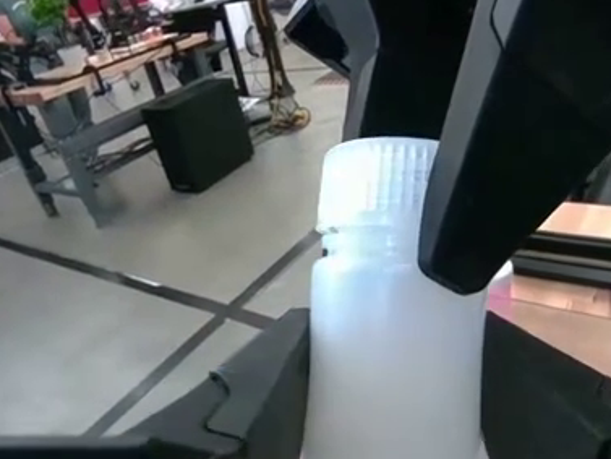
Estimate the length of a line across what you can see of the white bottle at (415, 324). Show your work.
Actual size ≈ 3.1 cm
Edge pixels: (310, 324), (483, 324)
Size in pixels = 483 − 310 = 173 px
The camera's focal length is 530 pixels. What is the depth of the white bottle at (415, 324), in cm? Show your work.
Distance from the camera = focal length × actual size ÷ size in pixels = 530 × 3.1 ÷ 173 = 9.5 cm
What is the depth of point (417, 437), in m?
0.089
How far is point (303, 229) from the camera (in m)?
2.675
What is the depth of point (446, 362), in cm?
9.0
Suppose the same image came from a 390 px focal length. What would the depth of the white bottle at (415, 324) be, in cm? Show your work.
Distance from the camera = focal length × actual size ÷ size in pixels = 390 × 3.1 ÷ 173 = 7.0 cm
